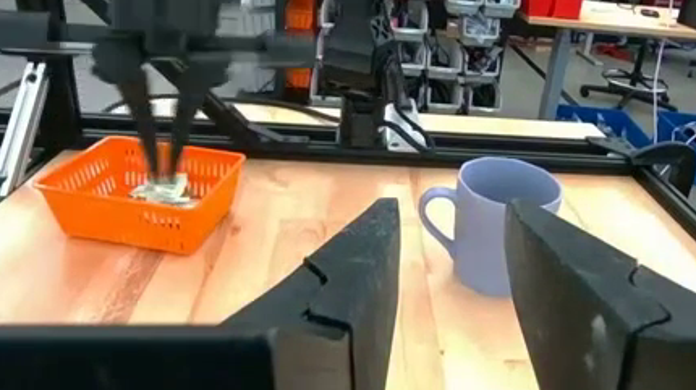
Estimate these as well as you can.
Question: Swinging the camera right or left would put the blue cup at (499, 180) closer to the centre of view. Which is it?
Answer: right

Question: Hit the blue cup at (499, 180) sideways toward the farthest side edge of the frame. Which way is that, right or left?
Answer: left

